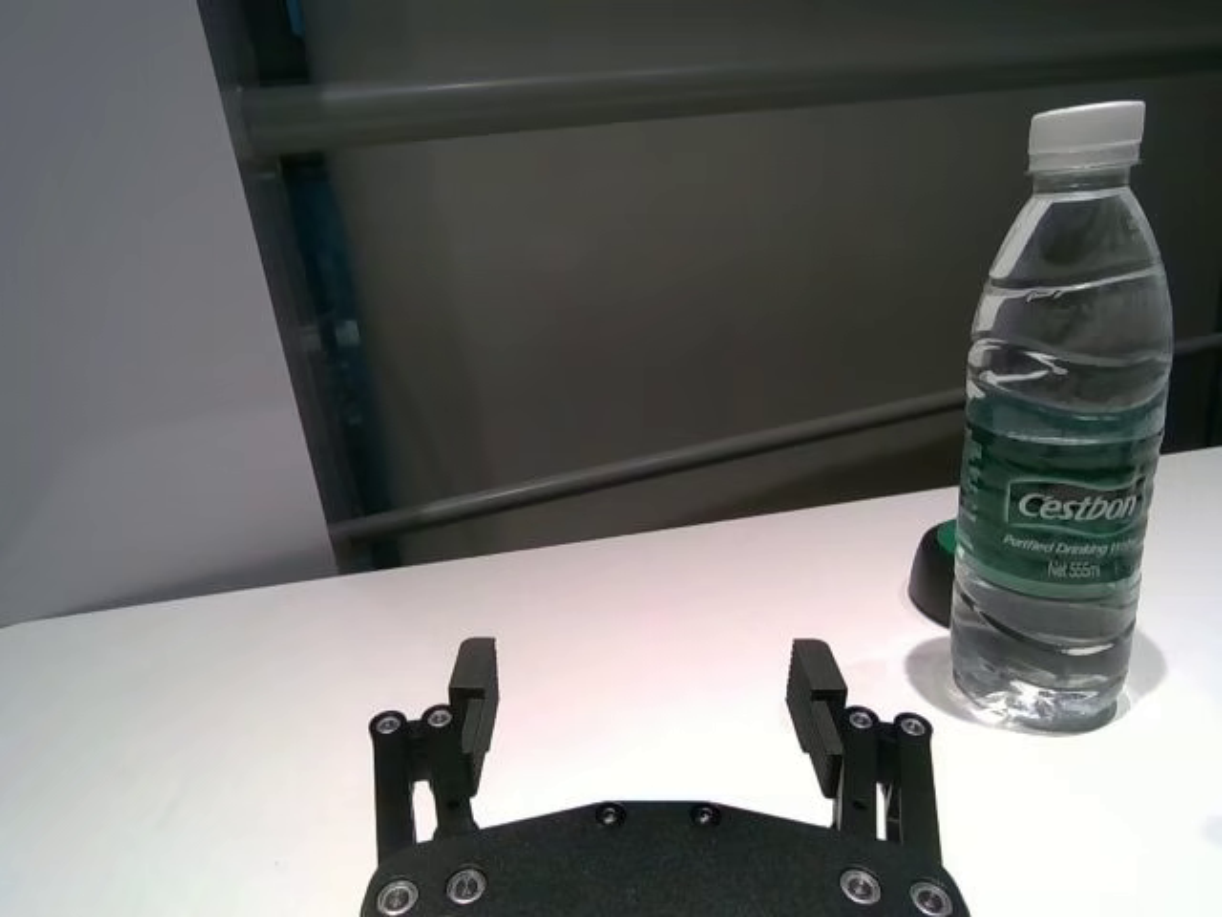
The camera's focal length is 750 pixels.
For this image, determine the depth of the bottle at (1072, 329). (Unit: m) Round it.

Close to 0.25 m.

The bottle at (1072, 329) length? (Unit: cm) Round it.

Around 22 cm long.

